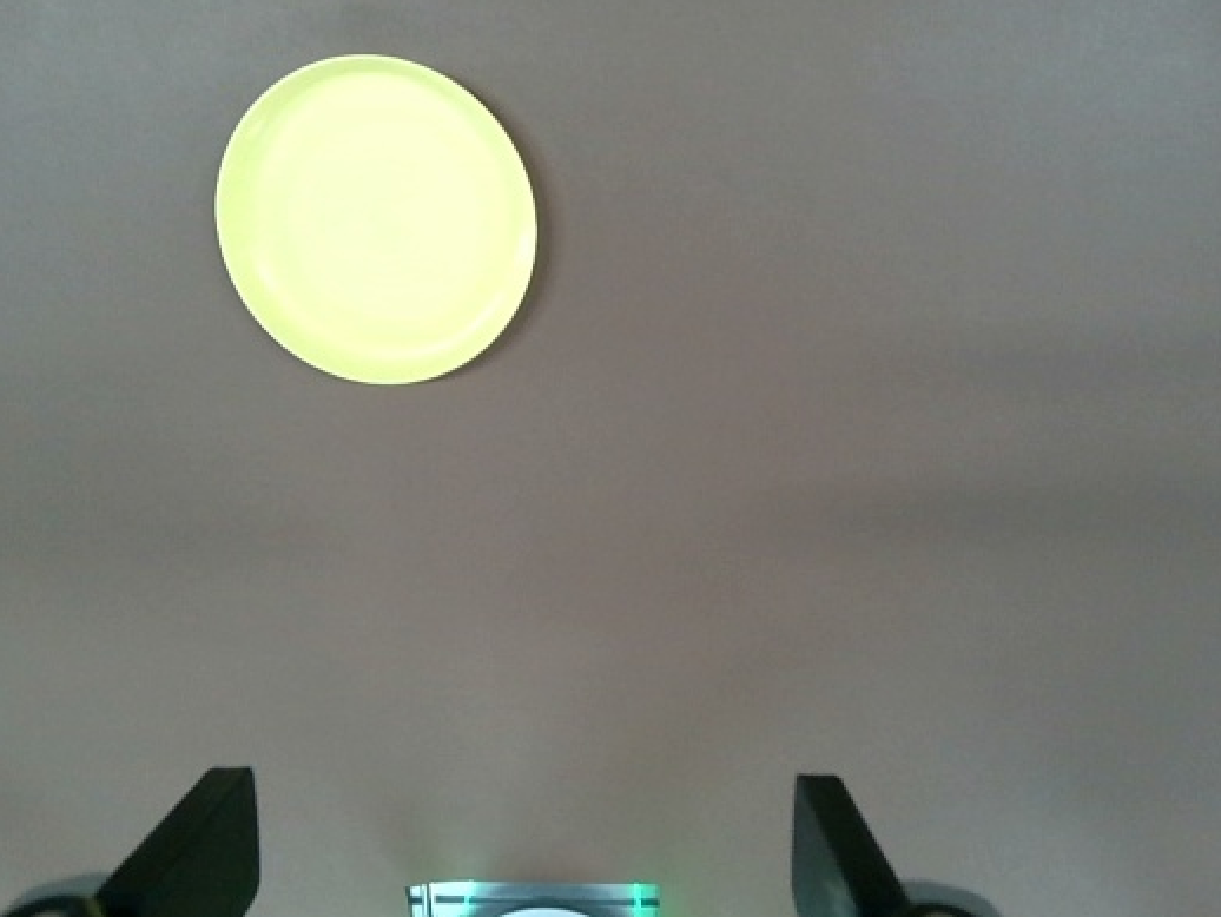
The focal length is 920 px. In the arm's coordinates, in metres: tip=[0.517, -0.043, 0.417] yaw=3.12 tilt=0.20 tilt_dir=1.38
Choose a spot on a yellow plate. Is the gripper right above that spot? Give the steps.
Yellow plate: at (378, 213)
Where the gripper would land: (593, 349)
Error right in the image: about -0.127 m
Error up in the image: about 0.082 m
Image right, in the arm's axes = (cos(yaw), sin(yaw)) = (cos(3.12), sin(3.12)) = (-1.000, 0.022)
Image up, in the arm's axes = (-sin(yaw), cos(yaw)) = (-0.022, -1.000)
Move = error right * image right + error up * image up = -0.127 * (-1.000, 0.022) + 0.082 * (-0.022, -1.000) = (0.125, -0.085) m
Goal = tip + move = (0.517, -0.043) + (0.125, -0.085) = (0.642, -0.128) m
Length of the move = sqrt(0.125^2 + (-0.085)^2) = 0.151 m
Lined up (within 0.02 m)? 0.151 >= 0.02, so no
